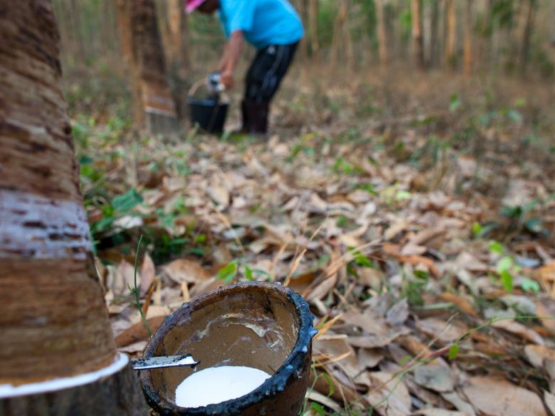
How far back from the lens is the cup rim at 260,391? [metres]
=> ~0.414 m
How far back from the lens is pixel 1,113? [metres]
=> ~0.361 m
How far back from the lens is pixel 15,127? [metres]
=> ~0.365 m
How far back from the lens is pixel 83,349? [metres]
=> ~0.376 m
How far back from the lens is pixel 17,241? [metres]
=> ~0.361 m
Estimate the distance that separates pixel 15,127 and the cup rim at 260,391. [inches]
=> ~9.9 in
